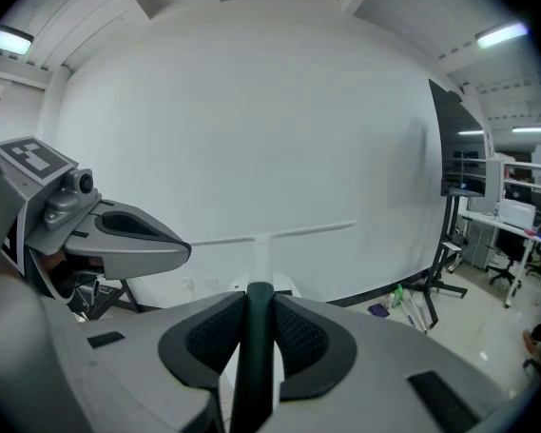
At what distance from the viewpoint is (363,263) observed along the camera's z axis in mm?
964

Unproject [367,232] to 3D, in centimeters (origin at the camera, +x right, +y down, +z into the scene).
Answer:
(68.9, 11.0, 91.3)

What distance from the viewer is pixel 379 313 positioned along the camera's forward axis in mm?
870

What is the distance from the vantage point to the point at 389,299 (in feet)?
2.94

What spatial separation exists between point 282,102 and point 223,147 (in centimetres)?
43.3

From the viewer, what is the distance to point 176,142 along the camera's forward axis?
71.7 centimetres

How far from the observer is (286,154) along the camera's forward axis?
2.555 feet

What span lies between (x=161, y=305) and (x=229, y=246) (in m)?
0.94

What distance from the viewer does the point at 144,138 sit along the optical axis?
0.69m

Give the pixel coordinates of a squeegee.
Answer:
[258,352]

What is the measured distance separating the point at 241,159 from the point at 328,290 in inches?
43.31

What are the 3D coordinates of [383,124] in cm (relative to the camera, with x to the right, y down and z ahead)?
(78.6, -64.3, 75.9)

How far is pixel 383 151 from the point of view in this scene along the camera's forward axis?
800 millimetres

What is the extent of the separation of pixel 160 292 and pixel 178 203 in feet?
2.69

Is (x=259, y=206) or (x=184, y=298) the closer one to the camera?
(x=259, y=206)

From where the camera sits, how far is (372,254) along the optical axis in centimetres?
95.5

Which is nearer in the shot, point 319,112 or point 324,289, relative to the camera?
point 319,112
